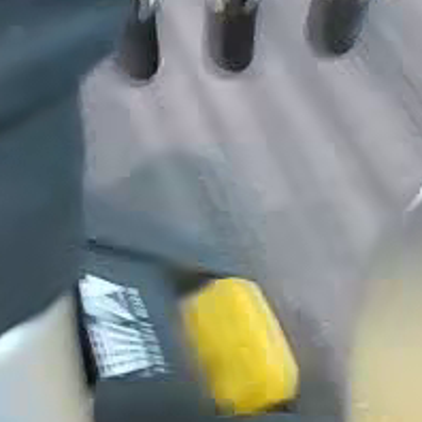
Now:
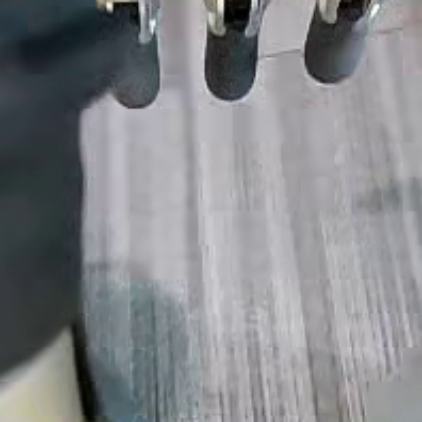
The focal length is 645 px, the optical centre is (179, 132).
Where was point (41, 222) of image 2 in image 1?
on the gripper
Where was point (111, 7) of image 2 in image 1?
on the gripper
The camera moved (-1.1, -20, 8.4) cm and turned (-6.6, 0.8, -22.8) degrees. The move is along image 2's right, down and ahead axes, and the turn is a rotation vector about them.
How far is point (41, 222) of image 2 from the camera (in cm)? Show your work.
Match in image 1: it moves with the camera, so can't triangulate
Depth: about 6.1 cm
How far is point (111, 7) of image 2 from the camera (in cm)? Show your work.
Match in image 1: it moves with the camera, so can't triangulate
Depth: about 13.9 cm
